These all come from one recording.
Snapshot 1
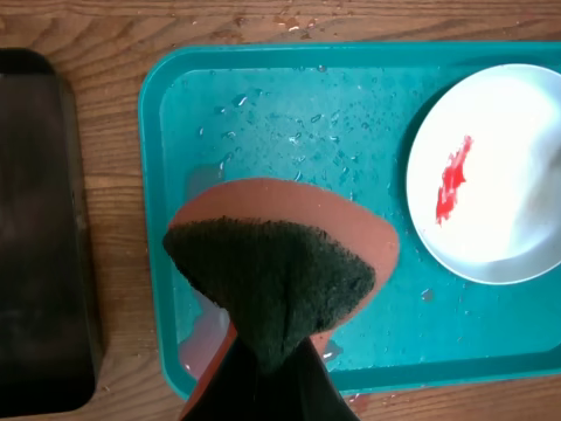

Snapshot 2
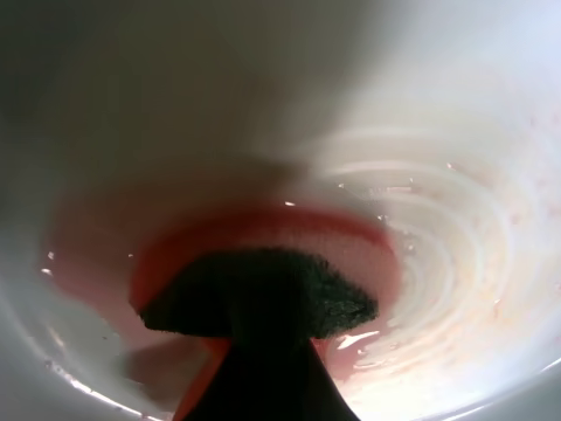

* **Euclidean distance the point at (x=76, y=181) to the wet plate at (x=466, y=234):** 8.3 centimeters
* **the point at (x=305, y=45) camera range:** 6.2 centimeters
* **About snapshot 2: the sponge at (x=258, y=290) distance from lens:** 8.1 centimeters
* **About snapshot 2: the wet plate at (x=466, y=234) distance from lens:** 8.6 centimeters
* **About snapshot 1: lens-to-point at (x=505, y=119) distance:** 33.6 centimeters
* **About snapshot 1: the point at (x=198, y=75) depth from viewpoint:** 30.3 centimeters
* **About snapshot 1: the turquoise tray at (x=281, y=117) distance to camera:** 31.6 centimeters
